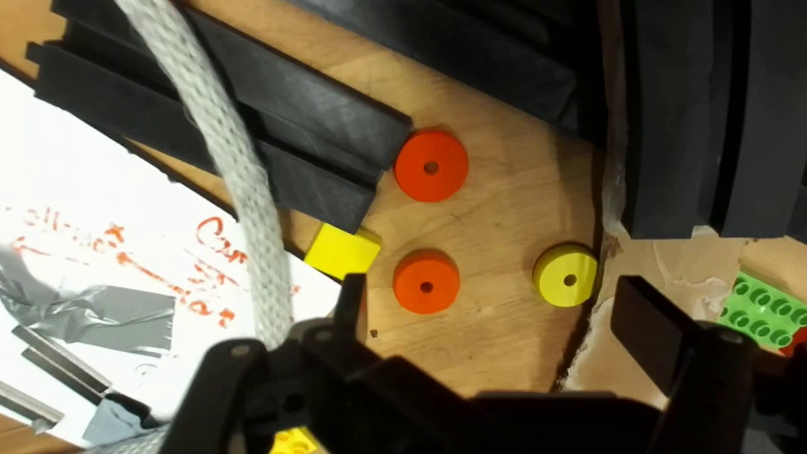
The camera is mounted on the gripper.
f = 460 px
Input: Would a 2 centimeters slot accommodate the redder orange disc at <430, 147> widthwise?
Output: No
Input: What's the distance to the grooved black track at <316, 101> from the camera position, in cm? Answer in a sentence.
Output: Seen from the camera, the grooved black track at <316, 101> lies at a depth of 20.5 centimeters.
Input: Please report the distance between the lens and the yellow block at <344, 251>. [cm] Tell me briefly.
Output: The depth of the yellow block at <344, 251> is 23.8 centimeters.
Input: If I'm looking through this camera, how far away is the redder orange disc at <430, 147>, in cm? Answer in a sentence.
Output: The distance between the lens and the redder orange disc at <430, 147> is 22.0 centimeters.
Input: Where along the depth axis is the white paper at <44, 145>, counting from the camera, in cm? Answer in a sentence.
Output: Measured from the camera, the white paper at <44, 145> is 21.6 centimeters away.
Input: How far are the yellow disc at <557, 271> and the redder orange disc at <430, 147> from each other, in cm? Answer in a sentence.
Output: Taking depth into account, the yellow disc at <557, 271> and the redder orange disc at <430, 147> are 10.0 centimeters apart.
